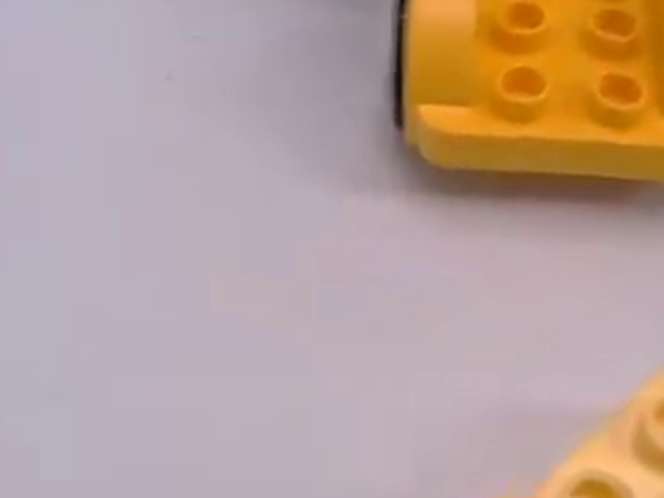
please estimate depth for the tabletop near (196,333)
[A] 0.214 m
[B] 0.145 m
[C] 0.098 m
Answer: [B]
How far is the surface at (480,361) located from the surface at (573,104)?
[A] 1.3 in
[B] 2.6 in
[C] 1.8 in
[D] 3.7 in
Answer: [C]
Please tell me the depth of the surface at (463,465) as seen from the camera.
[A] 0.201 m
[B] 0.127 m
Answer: [B]
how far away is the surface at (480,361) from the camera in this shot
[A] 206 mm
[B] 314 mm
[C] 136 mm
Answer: [C]
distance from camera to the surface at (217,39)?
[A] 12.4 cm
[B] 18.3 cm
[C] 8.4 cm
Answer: [B]
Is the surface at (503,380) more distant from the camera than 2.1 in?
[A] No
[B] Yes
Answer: [B]
